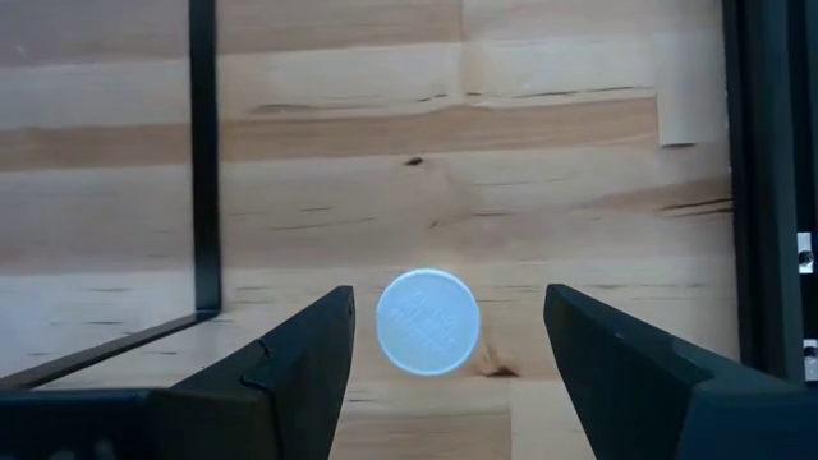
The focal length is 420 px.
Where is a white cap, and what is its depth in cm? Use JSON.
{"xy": [427, 313], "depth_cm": 10.5}
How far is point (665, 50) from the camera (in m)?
0.168
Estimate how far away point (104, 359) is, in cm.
17.2
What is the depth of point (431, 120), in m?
0.172
